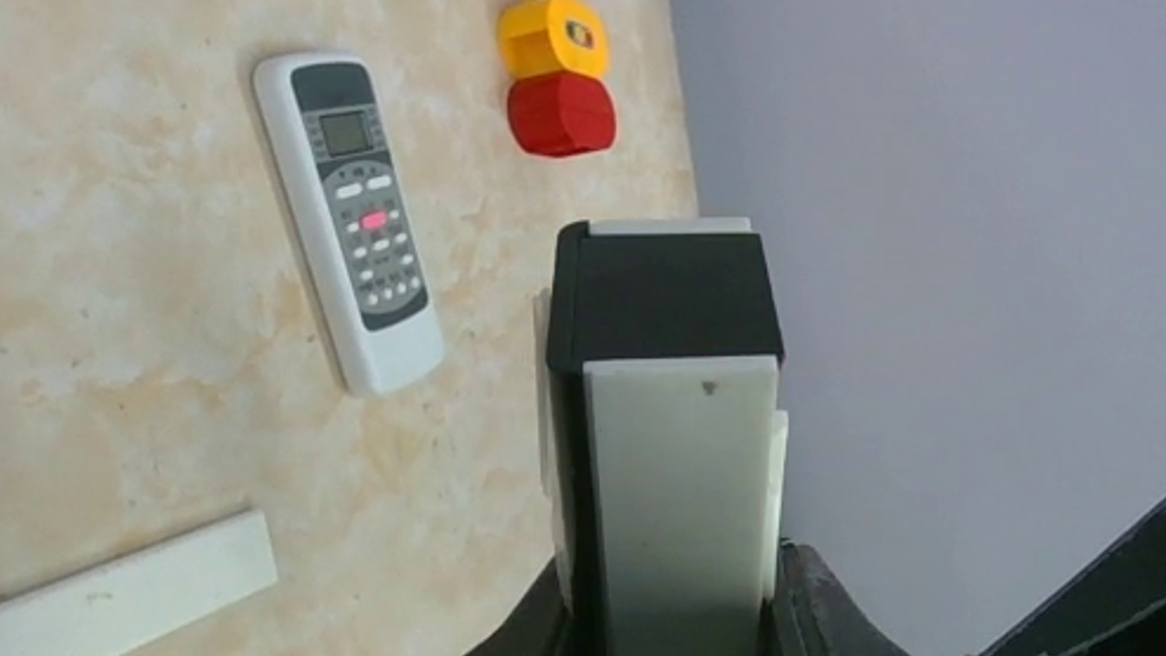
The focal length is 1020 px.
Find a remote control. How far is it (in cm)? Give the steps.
Pixel: (317, 97)
Edges: (302, 54), (402, 386)
Apparent span = √((402 − 302)² + (386 − 54)²) = 347 px
Actual span ≈ 13.2 cm
Distance from the camera = focal length × actual span ÷ apparent span = 1020 × 13.2 ÷ 347 = 38.8 cm
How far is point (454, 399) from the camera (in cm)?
47.9
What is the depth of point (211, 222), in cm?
35.6
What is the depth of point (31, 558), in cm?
29.2
